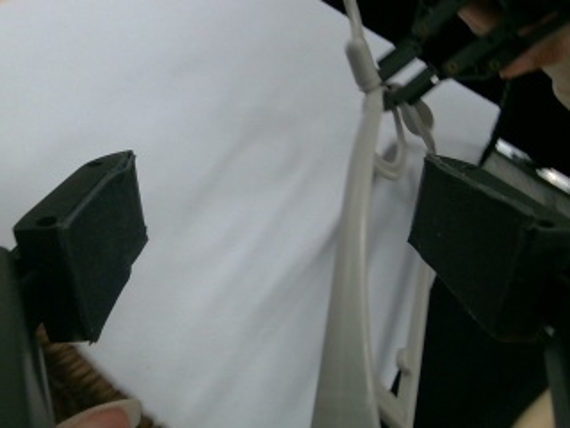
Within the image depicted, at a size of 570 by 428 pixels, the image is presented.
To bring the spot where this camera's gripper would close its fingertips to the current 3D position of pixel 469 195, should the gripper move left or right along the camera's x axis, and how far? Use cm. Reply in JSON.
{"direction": "right", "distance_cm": 4.6}

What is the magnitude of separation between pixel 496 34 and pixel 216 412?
278 millimetres

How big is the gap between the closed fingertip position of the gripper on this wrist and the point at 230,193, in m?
0.228

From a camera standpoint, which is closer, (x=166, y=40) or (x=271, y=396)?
(x=271, y=396)

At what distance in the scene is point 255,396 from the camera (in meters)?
0.250

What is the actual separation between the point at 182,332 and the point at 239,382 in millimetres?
50

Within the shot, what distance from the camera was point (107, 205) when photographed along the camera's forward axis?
3.39 inches

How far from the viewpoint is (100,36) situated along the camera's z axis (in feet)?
1.269

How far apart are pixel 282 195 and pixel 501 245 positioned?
0.270m

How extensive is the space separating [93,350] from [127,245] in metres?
0.174

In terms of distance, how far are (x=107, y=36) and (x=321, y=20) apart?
0.941ft

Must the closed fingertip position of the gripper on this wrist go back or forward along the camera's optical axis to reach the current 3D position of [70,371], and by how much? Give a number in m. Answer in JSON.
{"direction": "forward", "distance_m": 0.019}

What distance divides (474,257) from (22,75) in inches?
15.40

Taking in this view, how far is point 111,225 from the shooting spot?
88 millimetres

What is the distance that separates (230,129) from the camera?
0.372 m

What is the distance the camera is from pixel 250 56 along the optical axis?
1.456 feet

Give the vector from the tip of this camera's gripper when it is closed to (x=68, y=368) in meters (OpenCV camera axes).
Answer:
(-0.071, 0.057, 0.019)

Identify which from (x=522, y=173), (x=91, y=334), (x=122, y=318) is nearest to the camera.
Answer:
(x=91, y=334)

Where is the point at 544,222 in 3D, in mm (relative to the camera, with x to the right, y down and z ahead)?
(50, 2, 78)

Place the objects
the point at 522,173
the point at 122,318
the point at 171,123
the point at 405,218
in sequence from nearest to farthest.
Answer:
1. the point at 122,318
2. the point at 171,123
3. the point at 405,218
4. the point at 522,173

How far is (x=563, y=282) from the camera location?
3.05 inches

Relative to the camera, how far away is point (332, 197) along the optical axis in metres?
0.365

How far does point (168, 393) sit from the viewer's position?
0.233 meters

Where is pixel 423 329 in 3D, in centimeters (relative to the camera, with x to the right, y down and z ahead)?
(11.0, 9.2, 31.7)

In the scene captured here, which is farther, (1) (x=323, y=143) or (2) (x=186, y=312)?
(1) (x=323, y=143)

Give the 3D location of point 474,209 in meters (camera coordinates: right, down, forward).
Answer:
(0.043, -0.001, 0.091)

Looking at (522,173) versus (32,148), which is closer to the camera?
(32,148)
